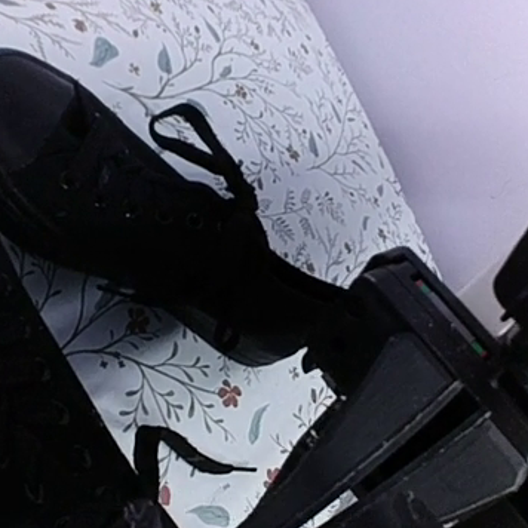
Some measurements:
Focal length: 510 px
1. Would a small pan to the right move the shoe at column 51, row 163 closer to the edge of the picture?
Yes.
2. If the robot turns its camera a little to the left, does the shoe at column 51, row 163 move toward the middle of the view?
Yes.
